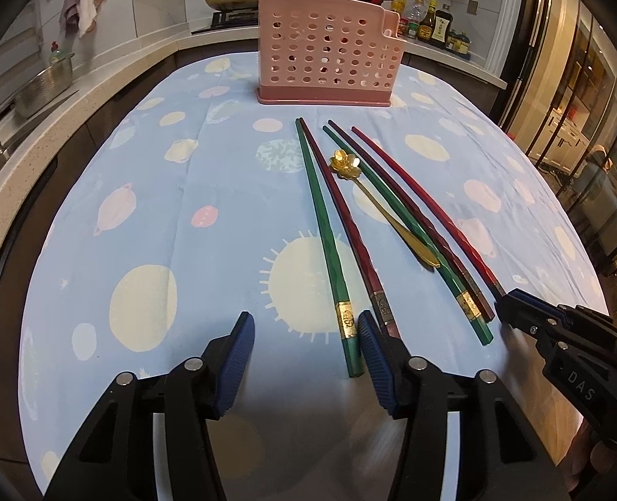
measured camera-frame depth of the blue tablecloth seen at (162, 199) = 16.3 centimetres
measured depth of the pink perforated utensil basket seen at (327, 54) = 21.8 centimetres
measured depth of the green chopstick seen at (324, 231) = 15.8 centimetres
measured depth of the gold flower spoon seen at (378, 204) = 17.7 centimetres
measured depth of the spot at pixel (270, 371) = 10.9 centimetres
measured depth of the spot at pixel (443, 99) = 36.8 centimetres
